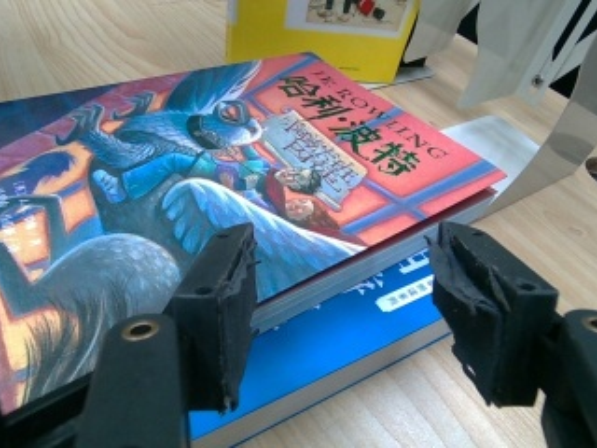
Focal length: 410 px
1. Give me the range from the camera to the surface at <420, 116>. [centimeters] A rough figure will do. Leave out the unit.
34
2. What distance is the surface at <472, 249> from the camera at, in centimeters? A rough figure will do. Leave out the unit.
8
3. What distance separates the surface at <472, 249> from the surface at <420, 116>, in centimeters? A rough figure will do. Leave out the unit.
28
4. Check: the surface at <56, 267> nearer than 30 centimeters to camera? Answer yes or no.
Yes.
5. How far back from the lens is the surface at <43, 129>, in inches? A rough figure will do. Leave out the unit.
8
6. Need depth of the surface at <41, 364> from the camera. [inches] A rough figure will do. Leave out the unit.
5
